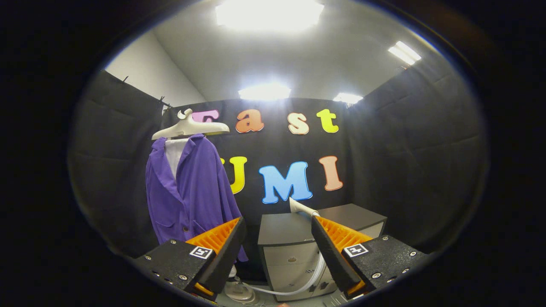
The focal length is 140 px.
<question>What's the z-distance of the surface at 361,118 from the camera?</question>
<answer>about 42.2 inches</answer>
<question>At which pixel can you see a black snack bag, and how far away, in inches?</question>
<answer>I don't see the black snack bag anywhere in the frame.</answer>
<question>Find the distance between the purple jacket and the camera.</question>
<answer>about 15.6 inches</answer>
<question>the depth at the surface at 288,256?</question>
<answer>about 14.7 inches</answer>
